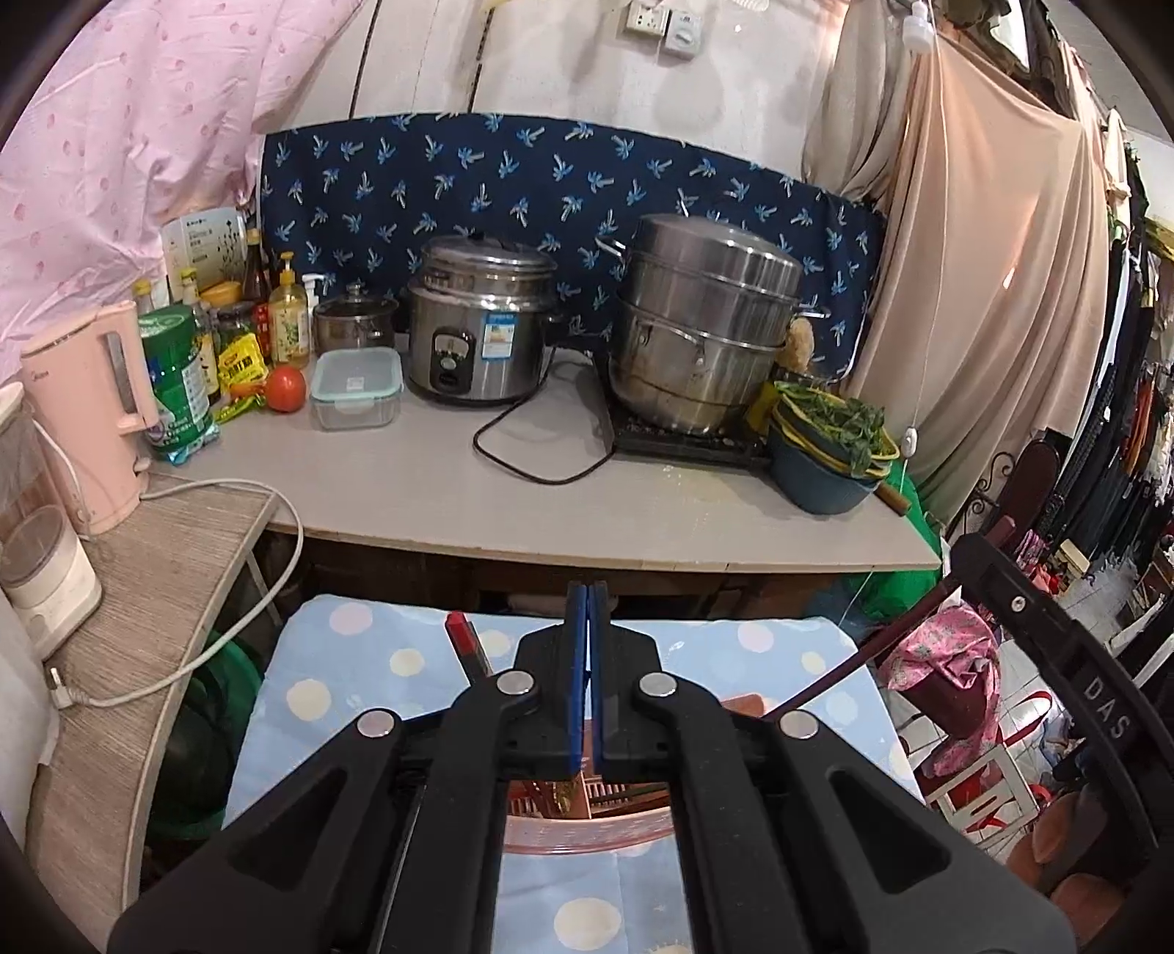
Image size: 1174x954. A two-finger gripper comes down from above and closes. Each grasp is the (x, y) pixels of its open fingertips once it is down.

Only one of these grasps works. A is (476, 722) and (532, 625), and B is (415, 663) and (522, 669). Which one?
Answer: B

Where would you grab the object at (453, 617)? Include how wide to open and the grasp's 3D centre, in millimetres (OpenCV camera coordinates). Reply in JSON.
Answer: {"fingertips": [[454, 714], [482, 616]], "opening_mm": 56, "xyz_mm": [-54, 85, 189]}

